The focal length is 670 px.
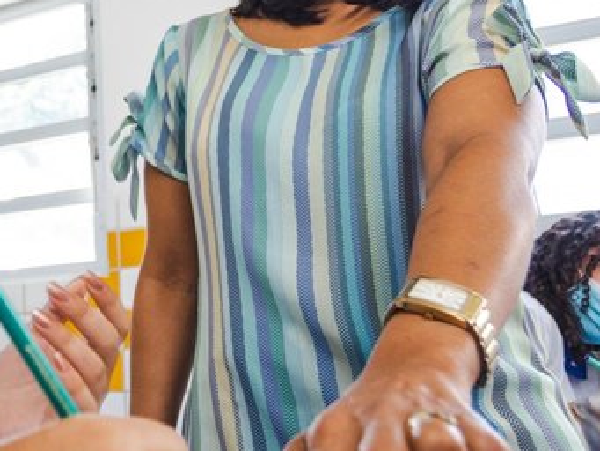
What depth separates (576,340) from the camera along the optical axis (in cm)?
209

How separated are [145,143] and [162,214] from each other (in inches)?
3.9

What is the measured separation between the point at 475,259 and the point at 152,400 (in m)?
0.48

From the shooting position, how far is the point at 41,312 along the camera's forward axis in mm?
794

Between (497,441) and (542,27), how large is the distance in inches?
82.2

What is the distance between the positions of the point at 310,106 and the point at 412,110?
108 millimetres

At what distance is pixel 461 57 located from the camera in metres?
0.69

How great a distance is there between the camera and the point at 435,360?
495 millimetres

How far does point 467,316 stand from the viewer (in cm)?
53

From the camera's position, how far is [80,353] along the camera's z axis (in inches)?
32.0

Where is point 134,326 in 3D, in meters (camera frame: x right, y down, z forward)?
(-0.22, 0.13, 0.89)

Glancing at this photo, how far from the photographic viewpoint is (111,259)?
247cm

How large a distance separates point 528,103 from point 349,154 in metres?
0.18

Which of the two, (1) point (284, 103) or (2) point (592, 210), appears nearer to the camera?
(1) point (284, 103)

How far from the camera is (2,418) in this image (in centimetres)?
83

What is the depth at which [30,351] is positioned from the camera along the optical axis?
17.5 inches

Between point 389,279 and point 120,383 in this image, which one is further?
point 120,383

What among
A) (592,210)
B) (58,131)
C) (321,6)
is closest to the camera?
(321,6)

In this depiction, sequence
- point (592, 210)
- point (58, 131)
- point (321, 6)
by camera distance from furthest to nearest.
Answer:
point (58, 131)
point (592, 210)
point (321, 6)

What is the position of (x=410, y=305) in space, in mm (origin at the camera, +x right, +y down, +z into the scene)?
(77, 56, 536)

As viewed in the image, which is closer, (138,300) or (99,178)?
(138,300)

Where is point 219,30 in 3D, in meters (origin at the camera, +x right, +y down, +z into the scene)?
(-0.11, -0.26, 0.89)

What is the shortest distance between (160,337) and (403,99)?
43 cm
